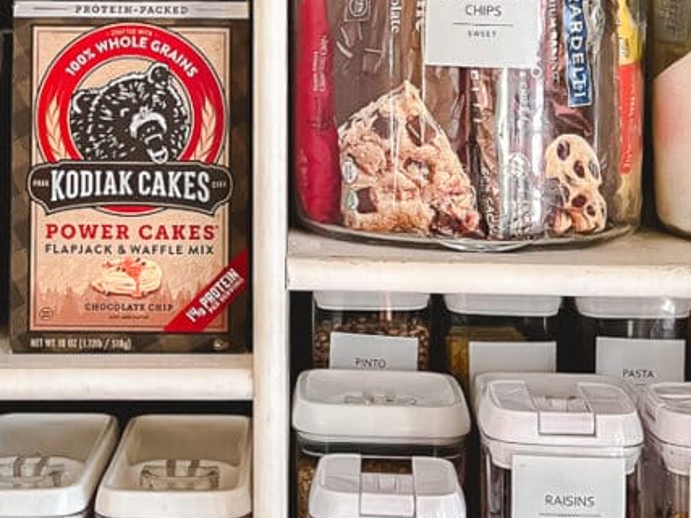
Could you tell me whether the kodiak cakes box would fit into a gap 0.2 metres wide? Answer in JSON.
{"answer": true}
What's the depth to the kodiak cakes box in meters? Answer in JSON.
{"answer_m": 1.23}
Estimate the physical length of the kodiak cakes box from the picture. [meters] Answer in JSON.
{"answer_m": 0.21}
